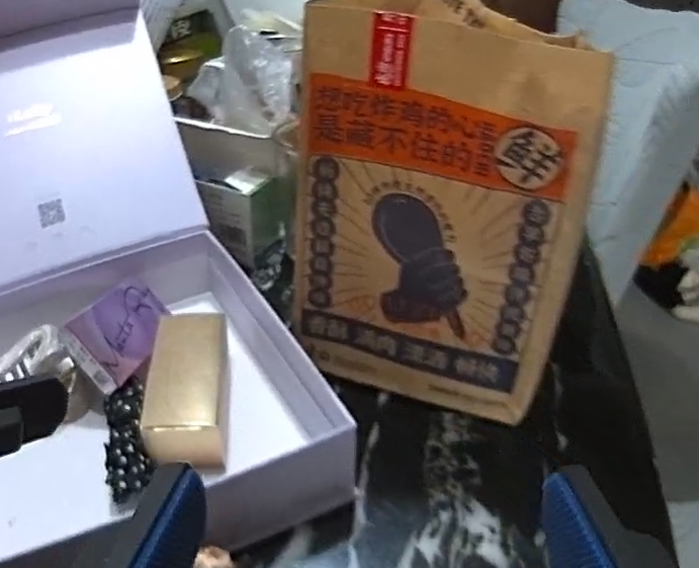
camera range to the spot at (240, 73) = 21.4in.
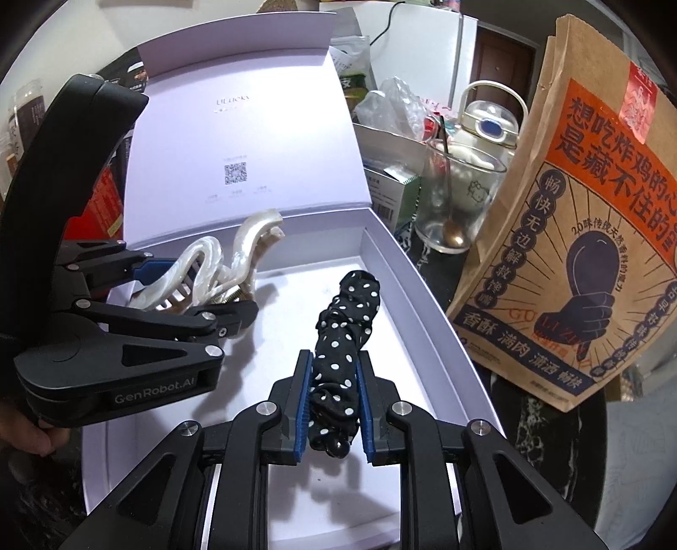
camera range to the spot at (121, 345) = 2.6in.
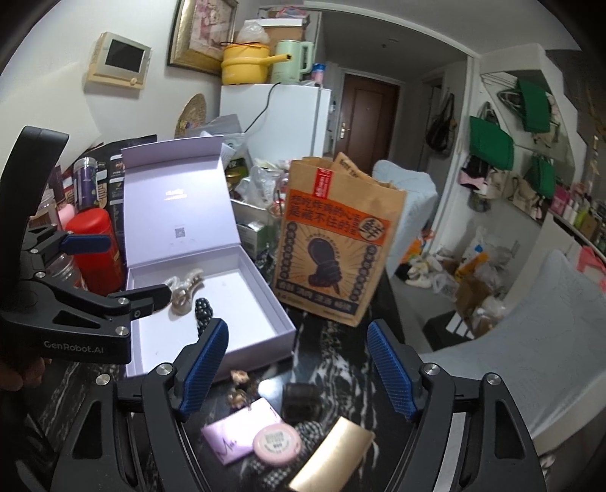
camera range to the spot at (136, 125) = 20.5in.
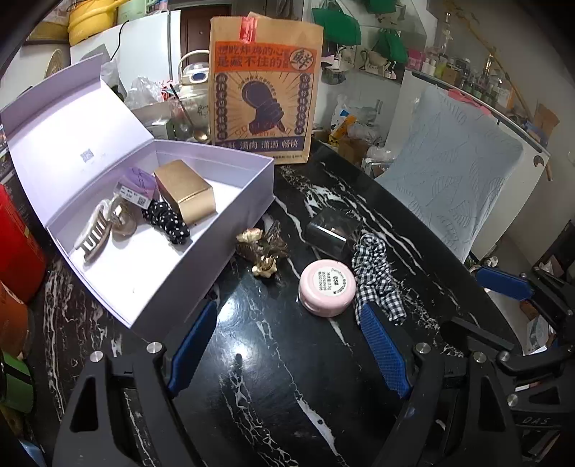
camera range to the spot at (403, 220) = 11.0in.
